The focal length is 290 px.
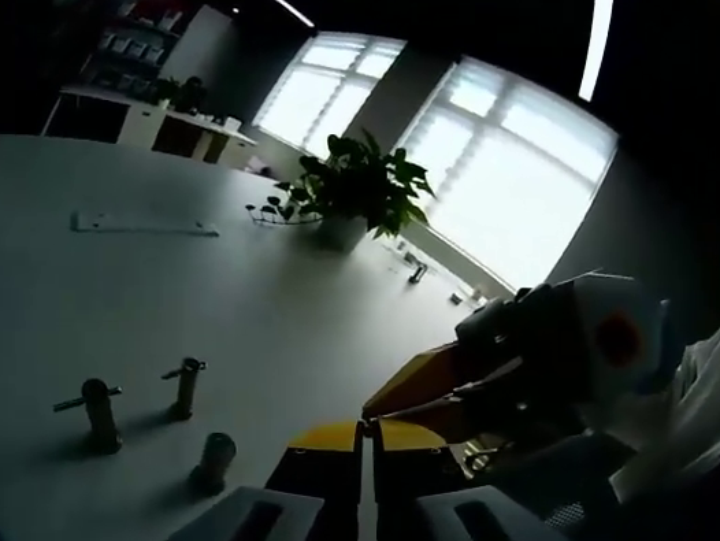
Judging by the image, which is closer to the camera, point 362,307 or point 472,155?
point 362,307

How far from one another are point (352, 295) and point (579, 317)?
527 millimetres

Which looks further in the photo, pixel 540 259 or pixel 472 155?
pixel 472 155

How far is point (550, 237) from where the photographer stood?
6.571 feet

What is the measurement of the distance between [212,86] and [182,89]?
8.332 ft

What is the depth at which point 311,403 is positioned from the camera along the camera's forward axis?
29.4 centimetres

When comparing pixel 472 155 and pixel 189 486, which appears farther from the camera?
pixel 472 155

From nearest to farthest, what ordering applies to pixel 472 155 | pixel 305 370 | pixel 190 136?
pixel 305 370 → pixel 472 155 → pixel 190 136

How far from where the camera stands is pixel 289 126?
11.377 feet

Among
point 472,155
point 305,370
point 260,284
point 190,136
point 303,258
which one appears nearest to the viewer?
point 305,370

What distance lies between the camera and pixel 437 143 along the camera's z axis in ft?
8.11

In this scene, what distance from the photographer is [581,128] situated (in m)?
1.79

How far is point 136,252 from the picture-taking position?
12.82 inches

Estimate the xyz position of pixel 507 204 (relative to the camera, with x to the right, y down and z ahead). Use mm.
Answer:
(1231, -573, 2181)

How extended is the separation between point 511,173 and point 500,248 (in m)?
0.67

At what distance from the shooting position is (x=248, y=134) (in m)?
3.78

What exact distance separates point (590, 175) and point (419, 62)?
2.03 meters

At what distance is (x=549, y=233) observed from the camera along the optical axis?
200.7cm

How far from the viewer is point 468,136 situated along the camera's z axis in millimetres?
2324

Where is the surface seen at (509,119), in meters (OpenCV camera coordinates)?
(1.343, -1.397, 2.126)

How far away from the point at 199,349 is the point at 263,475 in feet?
0.49

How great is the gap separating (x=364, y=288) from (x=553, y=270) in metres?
1.98

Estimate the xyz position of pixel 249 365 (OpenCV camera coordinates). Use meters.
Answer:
(-0.123, 0.103, 0.293)
